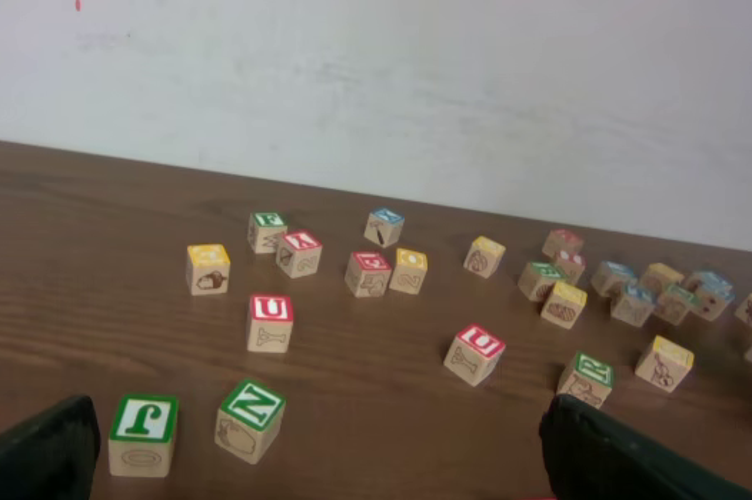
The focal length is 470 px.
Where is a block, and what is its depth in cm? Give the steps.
Pixel: (250, 413)
Opposite edges: (230, 452), (268, 388)
Size in pixels = sqrt((268 - 230)**2 + (452 - 388)**2) = 74 px
Physical size ~ 4.2 cm
Distance = focal length * physical size / size in pixels = 470 * 4.2 / 74 = 26.7 cm
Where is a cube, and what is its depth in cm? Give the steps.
Pixel: (666, 362)
Opposite edges: (654, 385), (675, 344)
Size in pixels = sqrt((675 - 654)**2 + (385 - 344)**2) = 46 px
Physical size ~ 4.0 cm
Distance = focal length * physical size / size in pixels = 470 * 4.0 / 46 = 40.9 cm
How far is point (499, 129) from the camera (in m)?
0.605
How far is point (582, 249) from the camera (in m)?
0.621
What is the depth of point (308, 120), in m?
0.581
